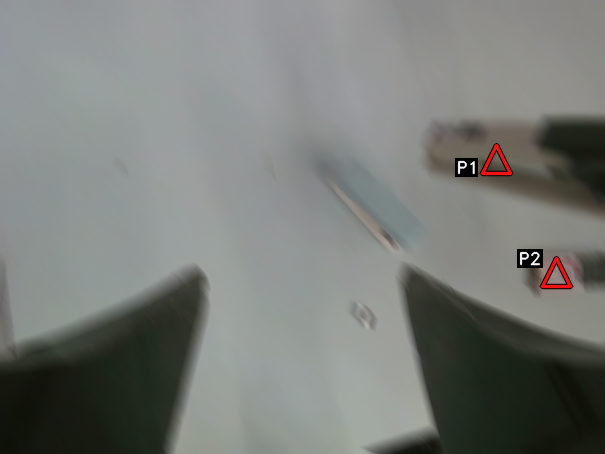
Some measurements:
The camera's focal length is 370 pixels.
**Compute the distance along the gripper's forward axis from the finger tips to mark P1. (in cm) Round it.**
About 12 centimeters

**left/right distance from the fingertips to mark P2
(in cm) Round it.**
Right by 31 centimeters

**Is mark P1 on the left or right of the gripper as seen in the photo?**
Right

